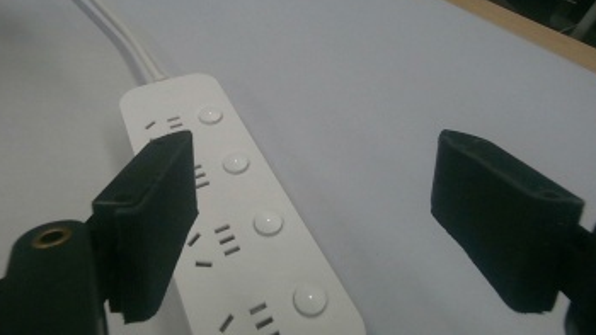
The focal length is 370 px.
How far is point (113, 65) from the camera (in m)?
0.31
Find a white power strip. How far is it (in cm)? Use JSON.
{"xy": [257, 284], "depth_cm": 16.6}
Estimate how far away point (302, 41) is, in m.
0.36
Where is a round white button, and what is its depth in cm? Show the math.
Position in the image: (310, 296)
Edges: (293, 300), (327, 300)
Size in pixels = 327 - 293 = 34 px
Real size ~ 1.5 cm
Distance = focal length * real size / size in pixels = 370 * 1.5 / 34 = 16.3 cm
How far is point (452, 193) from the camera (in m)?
0.09
